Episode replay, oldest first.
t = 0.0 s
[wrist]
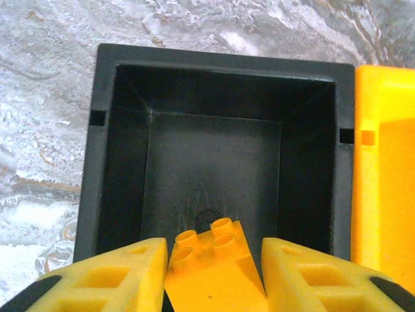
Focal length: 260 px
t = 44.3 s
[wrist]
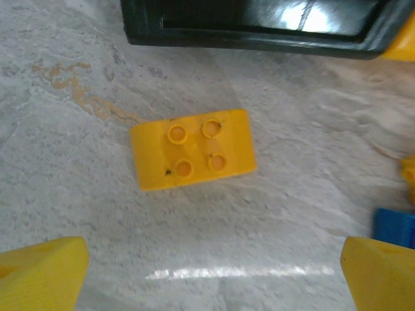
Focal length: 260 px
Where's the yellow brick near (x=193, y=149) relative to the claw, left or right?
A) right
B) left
B)
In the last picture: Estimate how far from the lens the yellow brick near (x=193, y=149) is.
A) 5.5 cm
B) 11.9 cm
B)
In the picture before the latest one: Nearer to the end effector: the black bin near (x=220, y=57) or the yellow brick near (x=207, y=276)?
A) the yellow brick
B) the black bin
A)
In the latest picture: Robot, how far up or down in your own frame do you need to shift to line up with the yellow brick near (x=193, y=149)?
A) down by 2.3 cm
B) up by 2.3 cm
B)
